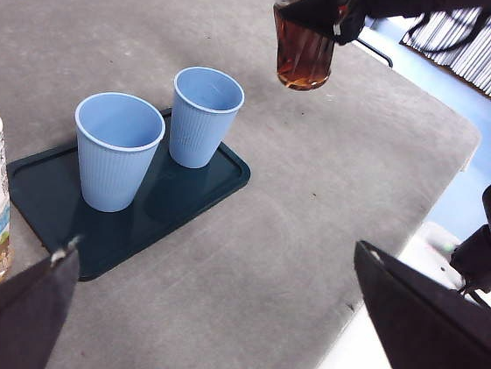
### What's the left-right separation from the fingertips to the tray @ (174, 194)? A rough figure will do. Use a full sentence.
The TCP must translate sideways to align with the tray @ (174, 194), by 53 mm to the left.

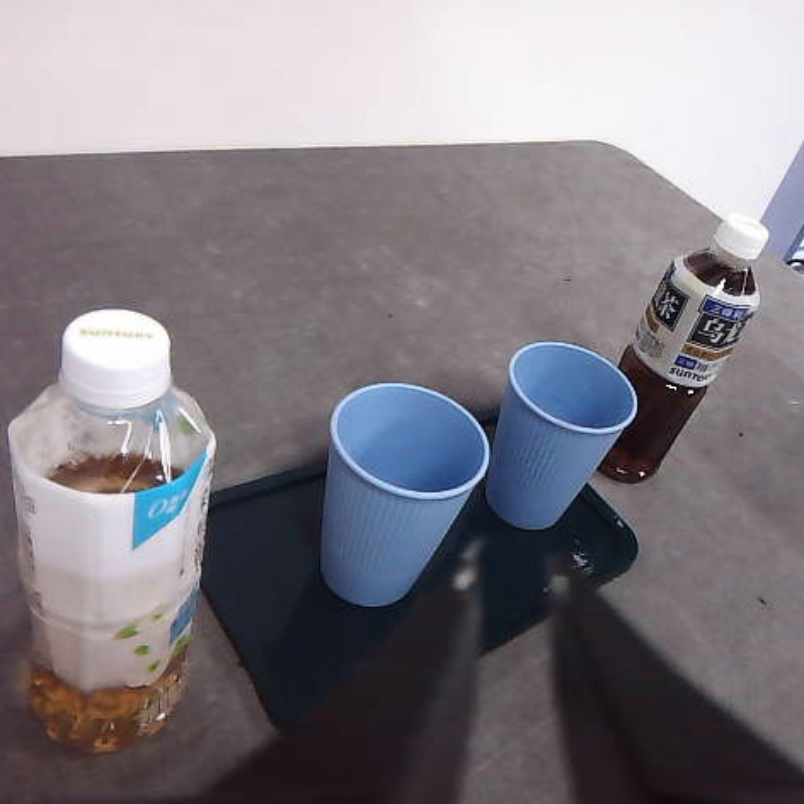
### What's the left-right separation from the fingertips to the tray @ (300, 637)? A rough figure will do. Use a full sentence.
The TCP must translate sideways to align with the tray @ (300, 637), by 115 mm to the left.

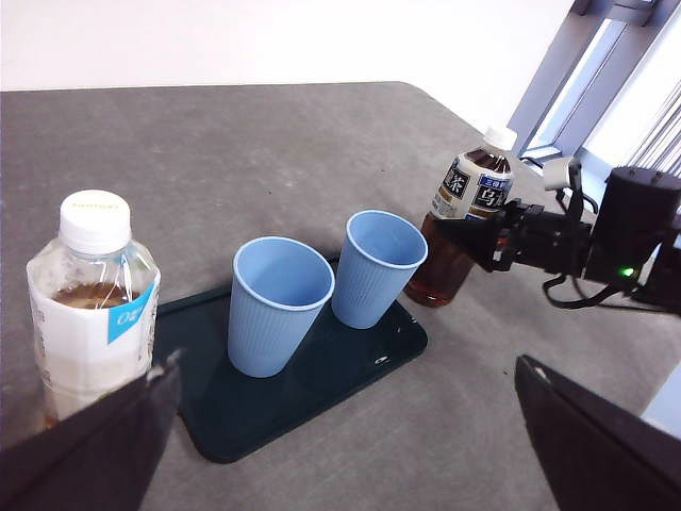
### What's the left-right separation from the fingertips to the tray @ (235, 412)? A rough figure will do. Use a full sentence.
The TCP must translate sideways to align with the tray @ (235, 412), by 95 mm to the left.

